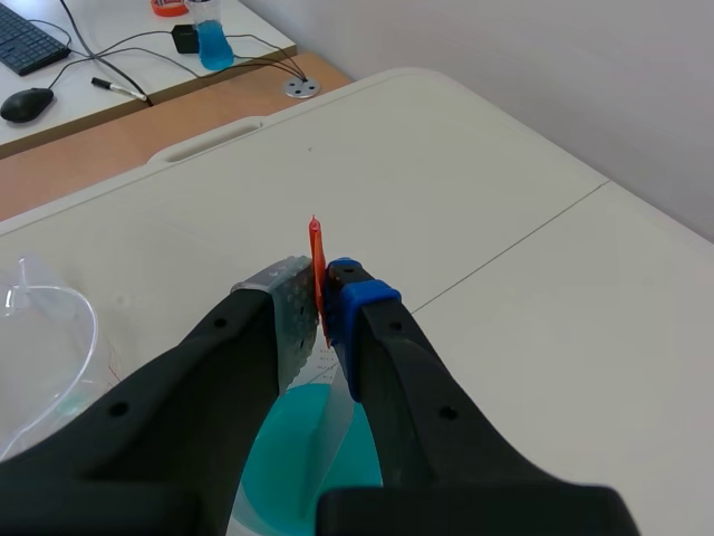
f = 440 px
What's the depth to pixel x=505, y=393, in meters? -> Roughly 0.289 m from the viewpoint.
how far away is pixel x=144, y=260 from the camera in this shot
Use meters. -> About 0.345 m.
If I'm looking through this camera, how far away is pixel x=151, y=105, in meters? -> I'd estimate 0.837 m.
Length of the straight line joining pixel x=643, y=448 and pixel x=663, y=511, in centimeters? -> The distance is about 3.5 cm.
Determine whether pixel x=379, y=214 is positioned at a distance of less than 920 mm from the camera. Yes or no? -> Yes.
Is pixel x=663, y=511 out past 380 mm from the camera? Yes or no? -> No.
